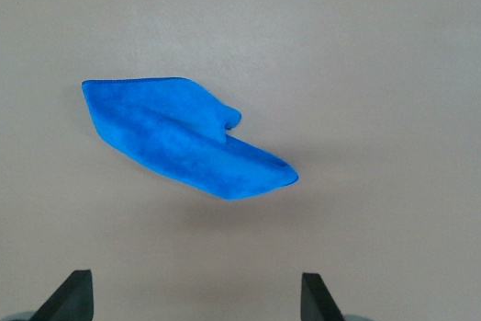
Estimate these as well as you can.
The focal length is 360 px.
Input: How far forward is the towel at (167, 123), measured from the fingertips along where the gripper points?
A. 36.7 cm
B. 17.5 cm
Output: A
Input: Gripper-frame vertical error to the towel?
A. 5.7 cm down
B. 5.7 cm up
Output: B
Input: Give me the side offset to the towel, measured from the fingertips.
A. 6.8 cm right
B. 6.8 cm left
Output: B
